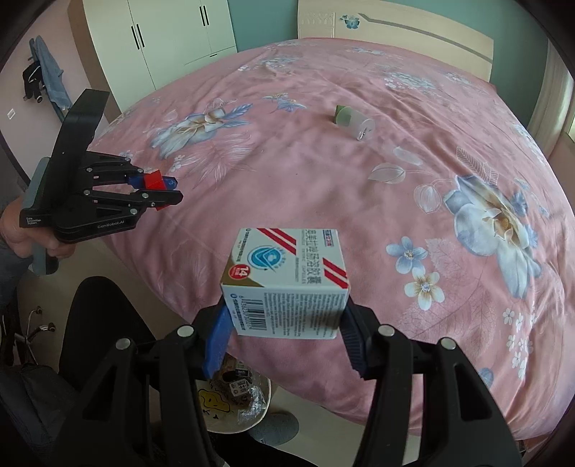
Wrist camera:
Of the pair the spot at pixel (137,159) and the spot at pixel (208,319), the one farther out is the spot at pixel (137,159).
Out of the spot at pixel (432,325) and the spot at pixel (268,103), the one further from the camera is the spot at pixel (268,103).
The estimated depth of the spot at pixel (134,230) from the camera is 11.2 inches.
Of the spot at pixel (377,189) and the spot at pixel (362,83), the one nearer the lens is the spot at pixel (377,189).
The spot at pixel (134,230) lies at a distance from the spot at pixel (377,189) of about 14.1 inches.
